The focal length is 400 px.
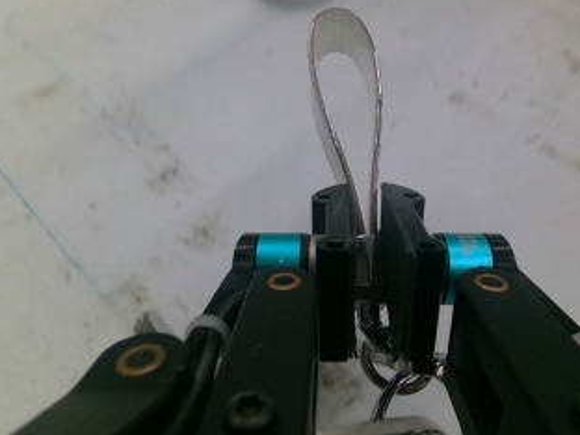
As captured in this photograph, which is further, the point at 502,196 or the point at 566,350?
the point at 502,196

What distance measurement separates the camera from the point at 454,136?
18.8 cm

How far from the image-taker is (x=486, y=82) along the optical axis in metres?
0.205

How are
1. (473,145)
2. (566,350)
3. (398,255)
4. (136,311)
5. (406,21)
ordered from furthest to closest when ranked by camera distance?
1. (406,21)
2. (473,145)
3. (136,311)
4. (398,255)
5. (566,350)

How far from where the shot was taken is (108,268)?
170mm

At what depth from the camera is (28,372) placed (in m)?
0.152

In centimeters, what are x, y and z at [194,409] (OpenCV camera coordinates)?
(-1.3, 2.6, 5.7)

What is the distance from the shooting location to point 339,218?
0.318 ft

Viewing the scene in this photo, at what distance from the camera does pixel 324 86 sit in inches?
8.46

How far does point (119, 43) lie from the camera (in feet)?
0.822

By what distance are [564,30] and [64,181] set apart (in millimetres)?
284

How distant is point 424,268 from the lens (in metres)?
0.078

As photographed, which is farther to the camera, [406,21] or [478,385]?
[406,21]

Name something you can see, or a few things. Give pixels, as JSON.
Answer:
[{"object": "metal ring", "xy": [387, 372]}]

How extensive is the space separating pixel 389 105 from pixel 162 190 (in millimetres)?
118

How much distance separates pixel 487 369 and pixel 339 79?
0.185 m

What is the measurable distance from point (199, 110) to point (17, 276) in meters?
0.109

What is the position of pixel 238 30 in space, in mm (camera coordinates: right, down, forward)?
(-30, -113, 247)
